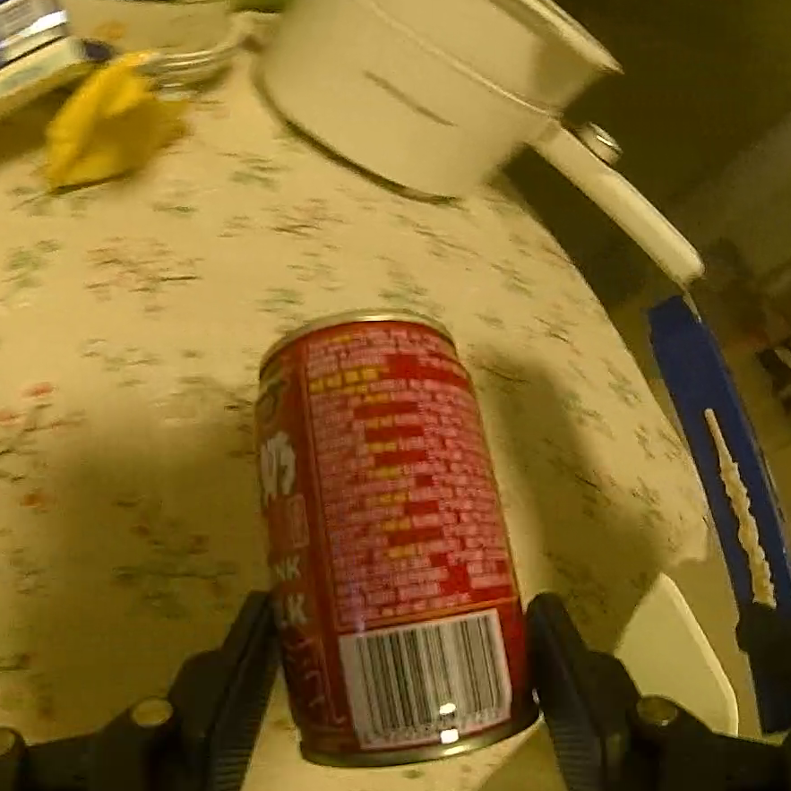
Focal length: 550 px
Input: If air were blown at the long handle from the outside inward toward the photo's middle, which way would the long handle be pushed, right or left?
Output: left
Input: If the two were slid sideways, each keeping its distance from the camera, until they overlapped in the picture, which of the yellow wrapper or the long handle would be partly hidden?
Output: the long handle
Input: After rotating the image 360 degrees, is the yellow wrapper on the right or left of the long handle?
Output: left
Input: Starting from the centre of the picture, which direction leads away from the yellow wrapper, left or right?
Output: right
